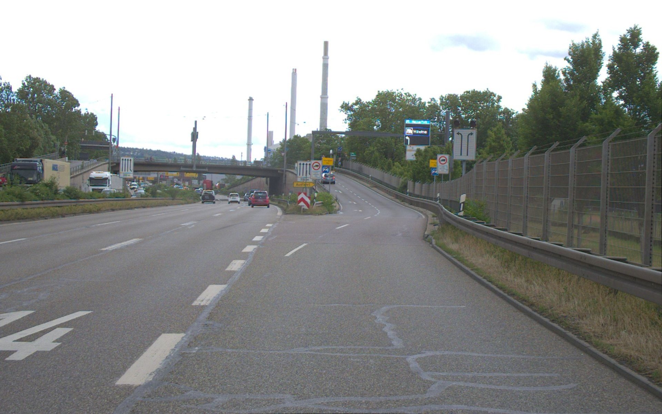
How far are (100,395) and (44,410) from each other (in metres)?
0.53

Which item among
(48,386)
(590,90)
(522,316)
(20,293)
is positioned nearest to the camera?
(48,386)

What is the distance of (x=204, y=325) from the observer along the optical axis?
12594mm

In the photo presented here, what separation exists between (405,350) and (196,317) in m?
3.38

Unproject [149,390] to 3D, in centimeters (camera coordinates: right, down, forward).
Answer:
(-130, 135, 856)

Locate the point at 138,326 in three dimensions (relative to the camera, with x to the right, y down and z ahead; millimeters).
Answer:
(-2017, 1297, 12517)

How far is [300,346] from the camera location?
35.9ft

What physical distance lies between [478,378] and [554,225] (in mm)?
12936

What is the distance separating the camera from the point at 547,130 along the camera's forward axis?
113 ft

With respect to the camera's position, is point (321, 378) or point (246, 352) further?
point (246, 352)

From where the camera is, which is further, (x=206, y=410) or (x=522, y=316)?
(x=522, y=316)

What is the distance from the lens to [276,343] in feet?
36.5

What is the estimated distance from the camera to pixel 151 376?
357 inches

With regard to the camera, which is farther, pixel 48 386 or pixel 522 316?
pixel 522 316

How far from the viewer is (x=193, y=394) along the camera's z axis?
8.35 meters

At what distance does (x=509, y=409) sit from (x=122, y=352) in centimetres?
392

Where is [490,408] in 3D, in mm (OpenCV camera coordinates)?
(1096, 1385, 8010)

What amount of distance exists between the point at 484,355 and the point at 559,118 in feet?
79.3

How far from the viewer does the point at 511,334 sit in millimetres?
12186

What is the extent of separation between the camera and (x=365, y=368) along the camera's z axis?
962 cm

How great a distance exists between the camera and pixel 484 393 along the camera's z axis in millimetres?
8633

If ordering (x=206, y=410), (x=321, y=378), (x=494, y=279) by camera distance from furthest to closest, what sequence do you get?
(x=494, y=279)
(x=321, y=378)
(x=206, y=410)

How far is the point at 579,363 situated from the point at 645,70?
17724mm
